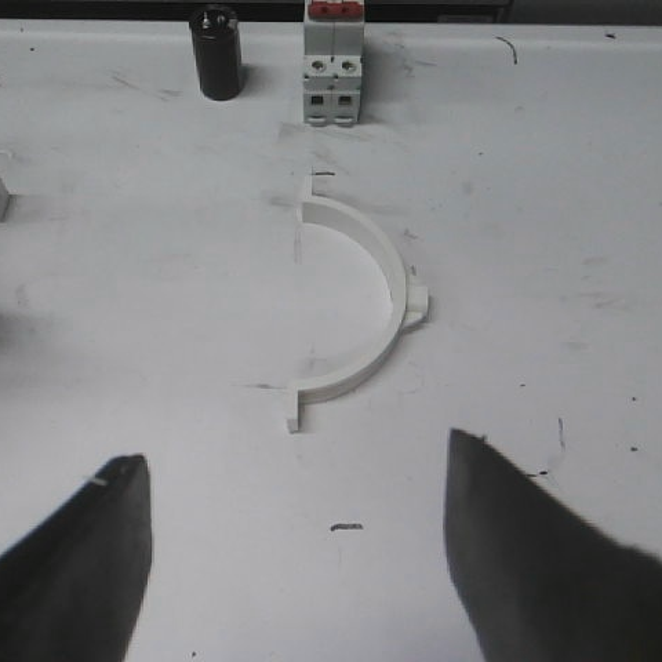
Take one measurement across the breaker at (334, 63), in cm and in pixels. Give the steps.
True span ≈ 3.5 cm
Endpoints: (304, 63), (362, 63)
Span in the image = 362 − 304 = 58 px
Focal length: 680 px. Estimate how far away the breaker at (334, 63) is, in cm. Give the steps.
Depth = focal length × true span / span in the image = 680 × 3.5 / 58 = 41.0 cm
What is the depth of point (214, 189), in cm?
42.3
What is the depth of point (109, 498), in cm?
9.6
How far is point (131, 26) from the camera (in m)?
0.491
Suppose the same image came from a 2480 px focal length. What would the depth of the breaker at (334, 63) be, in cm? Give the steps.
Depth = focal length × true span / span in the image = 2480 × 3.5 / 58 = 149.7 cm
